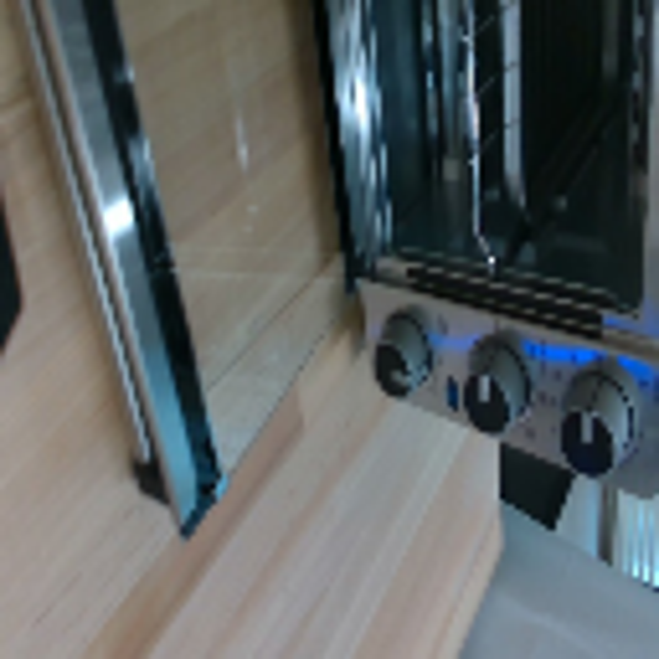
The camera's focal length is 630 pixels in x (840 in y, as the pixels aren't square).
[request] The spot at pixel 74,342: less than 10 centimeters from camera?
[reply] no
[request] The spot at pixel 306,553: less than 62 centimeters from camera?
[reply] yes
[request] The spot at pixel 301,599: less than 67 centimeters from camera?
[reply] yes
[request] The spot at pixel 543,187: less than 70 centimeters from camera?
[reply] yes
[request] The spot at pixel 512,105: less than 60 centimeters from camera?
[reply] yes
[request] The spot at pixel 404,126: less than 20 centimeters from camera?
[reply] no
